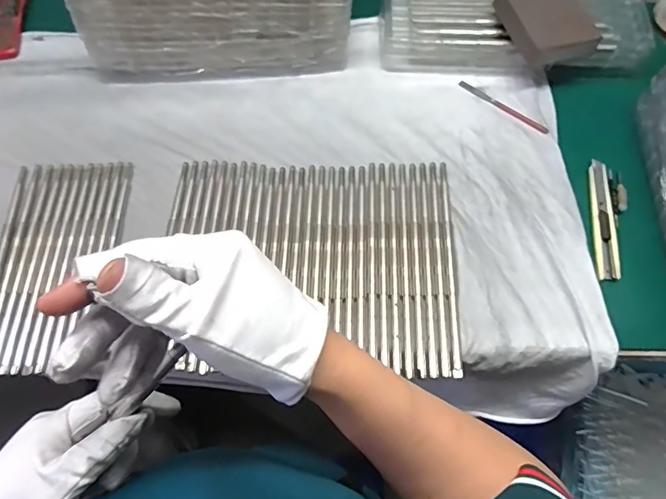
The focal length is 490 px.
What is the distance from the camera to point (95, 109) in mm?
529

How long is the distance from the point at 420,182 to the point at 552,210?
12.5 cm

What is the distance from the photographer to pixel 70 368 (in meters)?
0.198

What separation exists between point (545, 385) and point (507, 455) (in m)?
0.205

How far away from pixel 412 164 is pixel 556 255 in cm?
15.9

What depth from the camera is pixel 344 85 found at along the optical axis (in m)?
0.551

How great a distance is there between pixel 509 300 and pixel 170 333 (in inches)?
12.64

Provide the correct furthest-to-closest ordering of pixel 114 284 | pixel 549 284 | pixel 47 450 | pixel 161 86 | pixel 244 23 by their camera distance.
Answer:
1. pixel 161 86
2. pixel 244 23
3. pixel 549 284
4. pixel 47 450
5. pixel 114 284

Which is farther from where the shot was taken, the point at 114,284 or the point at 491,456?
the point at 491,456

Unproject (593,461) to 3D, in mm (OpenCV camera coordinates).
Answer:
(316, 259, 609)

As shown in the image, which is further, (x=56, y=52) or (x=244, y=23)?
(x=56, y=52)

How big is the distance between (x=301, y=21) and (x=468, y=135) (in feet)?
0.684

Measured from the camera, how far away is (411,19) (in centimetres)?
56.0

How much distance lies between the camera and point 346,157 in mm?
509

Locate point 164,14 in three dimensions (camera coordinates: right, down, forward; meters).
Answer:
(-0.168, -0.234, 0.489)

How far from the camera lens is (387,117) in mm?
529

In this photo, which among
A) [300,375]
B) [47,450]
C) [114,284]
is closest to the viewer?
[114,284]

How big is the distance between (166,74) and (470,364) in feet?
1.465

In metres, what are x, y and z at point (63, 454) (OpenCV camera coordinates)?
(-0.157, 0.119, 0.275)

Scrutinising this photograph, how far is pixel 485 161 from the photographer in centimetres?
51.0

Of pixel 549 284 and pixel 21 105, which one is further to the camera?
pixel 21 105

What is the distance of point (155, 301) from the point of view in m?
0.192

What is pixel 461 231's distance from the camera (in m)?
0.469
